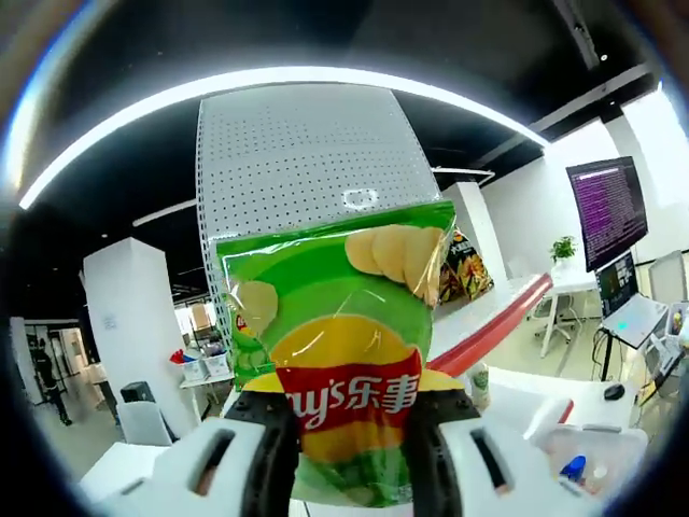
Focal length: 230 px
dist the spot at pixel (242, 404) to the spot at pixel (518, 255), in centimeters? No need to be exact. 525
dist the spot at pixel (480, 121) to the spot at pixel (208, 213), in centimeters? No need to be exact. 377
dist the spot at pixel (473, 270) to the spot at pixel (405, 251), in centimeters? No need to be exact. 50
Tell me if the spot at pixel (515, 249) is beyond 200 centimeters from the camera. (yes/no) Yes
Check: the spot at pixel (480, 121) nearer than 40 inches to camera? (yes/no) No
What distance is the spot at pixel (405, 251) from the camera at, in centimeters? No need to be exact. 8
